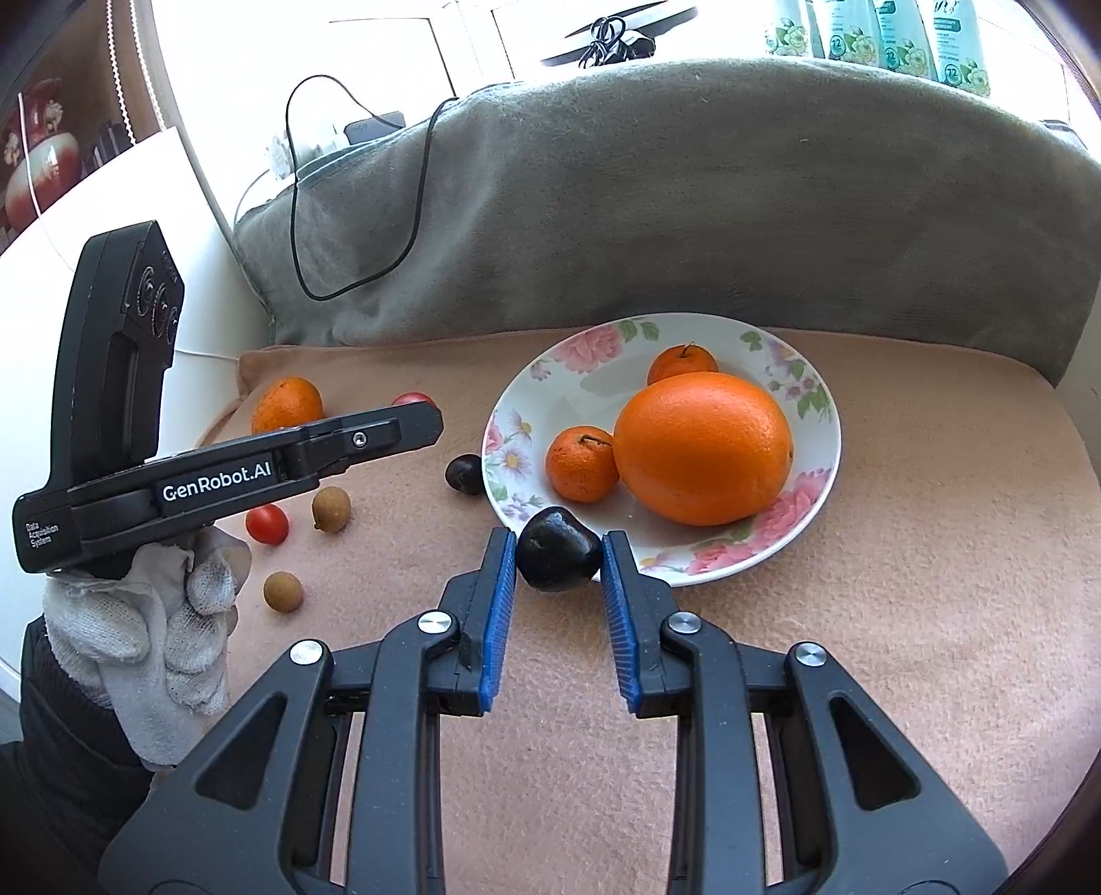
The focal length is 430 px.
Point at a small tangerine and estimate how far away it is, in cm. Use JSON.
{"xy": [582, 463], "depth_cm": 19.1}
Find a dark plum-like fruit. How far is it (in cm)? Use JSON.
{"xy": [557, 558], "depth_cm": 11.3}
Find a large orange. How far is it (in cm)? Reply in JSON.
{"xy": [702, 448], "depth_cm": 14.8}
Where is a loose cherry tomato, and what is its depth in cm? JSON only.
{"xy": [268, 524], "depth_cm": 24.3}
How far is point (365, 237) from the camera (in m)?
0.293
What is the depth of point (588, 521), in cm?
19.4
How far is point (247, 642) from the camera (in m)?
0.192
